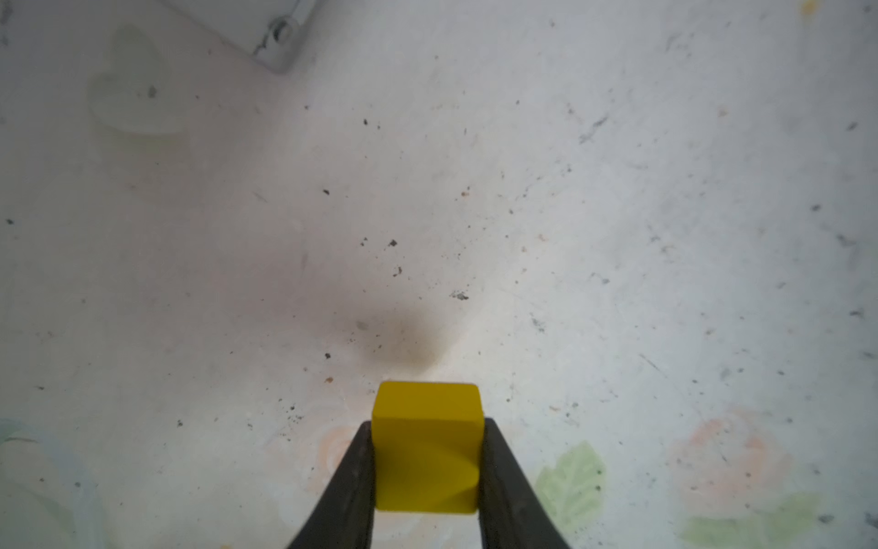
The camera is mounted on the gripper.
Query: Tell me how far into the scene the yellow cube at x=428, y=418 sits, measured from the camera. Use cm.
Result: about 8.1 centimetres
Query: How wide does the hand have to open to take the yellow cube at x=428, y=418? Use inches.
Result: about 1.1 inches
